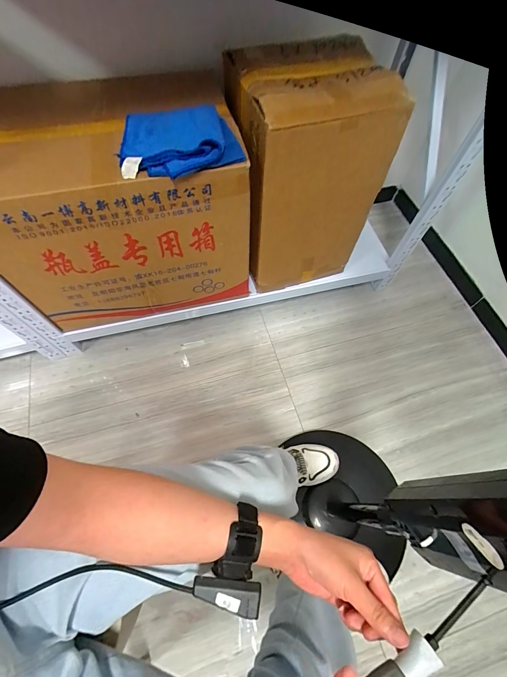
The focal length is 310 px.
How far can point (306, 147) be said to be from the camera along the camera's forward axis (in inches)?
23.90

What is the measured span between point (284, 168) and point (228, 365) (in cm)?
62.8

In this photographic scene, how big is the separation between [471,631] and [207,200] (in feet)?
4.036

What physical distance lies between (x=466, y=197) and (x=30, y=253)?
1365 mm

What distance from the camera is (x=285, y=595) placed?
1.837 feet

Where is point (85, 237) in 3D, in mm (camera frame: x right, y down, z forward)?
(-361, -216, 658)

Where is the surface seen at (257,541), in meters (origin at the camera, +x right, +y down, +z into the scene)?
(0.004, 0.211, 0.318)

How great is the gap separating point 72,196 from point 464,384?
4.085 feet

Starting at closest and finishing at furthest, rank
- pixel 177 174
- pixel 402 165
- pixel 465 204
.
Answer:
1. pixel 177 174
2. pixel 465 204
3. pixel 402 165

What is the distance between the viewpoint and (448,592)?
783 millimetres

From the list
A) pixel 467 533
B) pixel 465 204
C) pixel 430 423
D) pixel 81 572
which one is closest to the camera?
pixel 467 533

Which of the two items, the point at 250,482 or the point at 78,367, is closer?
the point at 250,482

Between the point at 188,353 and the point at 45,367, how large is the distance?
1.597 ft

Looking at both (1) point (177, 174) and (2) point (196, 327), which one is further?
(2) point (196, 327)

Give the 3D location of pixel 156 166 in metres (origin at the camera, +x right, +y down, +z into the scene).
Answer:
(-0.183, -0.324, 0.576)

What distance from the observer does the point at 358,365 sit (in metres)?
1.073

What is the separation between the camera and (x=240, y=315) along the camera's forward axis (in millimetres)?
1131

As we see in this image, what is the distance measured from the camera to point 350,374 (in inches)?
41.61

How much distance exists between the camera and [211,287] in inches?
36.26

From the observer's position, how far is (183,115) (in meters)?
0.647

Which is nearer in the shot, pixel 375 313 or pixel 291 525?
pixel 291 525

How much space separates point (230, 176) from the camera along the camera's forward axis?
615 millimetres

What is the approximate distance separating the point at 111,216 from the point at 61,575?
0.587 m
